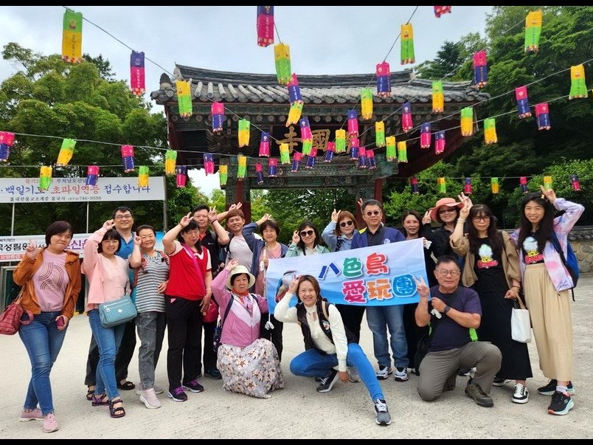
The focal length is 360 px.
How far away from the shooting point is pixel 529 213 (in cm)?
361

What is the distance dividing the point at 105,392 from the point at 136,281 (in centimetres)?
112

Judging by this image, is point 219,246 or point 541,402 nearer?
point 541,402

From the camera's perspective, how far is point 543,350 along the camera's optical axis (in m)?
3.51

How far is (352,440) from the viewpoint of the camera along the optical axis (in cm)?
274

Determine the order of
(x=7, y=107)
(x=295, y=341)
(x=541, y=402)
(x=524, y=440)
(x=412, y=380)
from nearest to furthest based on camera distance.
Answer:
(x=524, y=440) → (x=541, y=402) → (x=412, y=380) → (x=295, y=341) → (x=7, y=107)

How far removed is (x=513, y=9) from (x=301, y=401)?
102 feet

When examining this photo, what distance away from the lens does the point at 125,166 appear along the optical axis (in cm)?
867

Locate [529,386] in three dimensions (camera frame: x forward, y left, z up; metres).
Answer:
(3.82, -2.41, -1.69)

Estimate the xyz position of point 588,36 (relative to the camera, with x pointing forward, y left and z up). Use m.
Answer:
(16.31, -12.83, 8.18)

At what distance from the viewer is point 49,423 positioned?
3.07 metres

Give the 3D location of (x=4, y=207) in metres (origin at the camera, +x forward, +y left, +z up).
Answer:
(12.36, 10.12, 0.54)

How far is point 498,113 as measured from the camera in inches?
711

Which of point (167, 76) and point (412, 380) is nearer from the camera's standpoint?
point (412, 380)

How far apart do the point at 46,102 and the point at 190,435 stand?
14504 millimetres

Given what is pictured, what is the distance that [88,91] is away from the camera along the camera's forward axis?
1410 cm

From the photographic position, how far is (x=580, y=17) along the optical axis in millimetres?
16922

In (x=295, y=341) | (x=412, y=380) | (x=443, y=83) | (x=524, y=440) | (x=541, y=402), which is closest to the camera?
(x=524, y=440)

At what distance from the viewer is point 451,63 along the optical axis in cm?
2540

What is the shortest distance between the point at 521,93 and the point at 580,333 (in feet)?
13.8

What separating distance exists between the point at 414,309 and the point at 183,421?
2.72 metres

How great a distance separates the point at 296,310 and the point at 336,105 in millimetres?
5552

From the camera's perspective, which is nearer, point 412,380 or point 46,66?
point 412,380
